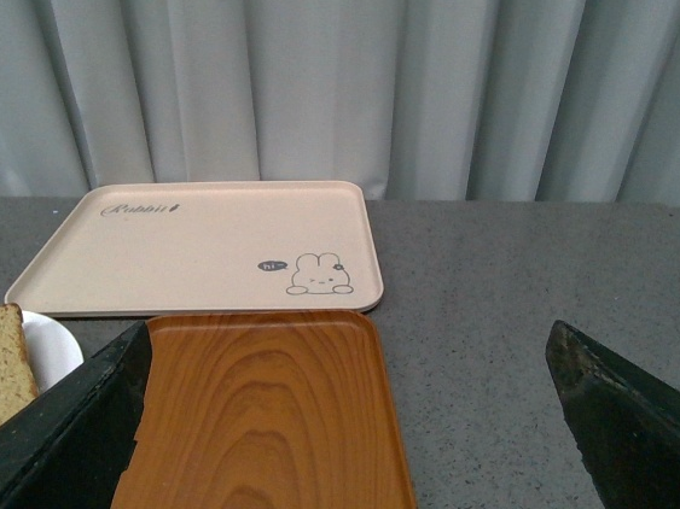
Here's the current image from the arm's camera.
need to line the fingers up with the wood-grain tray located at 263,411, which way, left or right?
left
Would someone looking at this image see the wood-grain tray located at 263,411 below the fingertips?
yes
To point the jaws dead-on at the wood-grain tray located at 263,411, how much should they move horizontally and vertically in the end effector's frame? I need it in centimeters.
3.6 to the left, then 23.7 down
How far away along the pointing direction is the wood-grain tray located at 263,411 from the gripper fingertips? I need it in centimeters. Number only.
16.9
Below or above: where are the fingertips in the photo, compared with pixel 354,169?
below
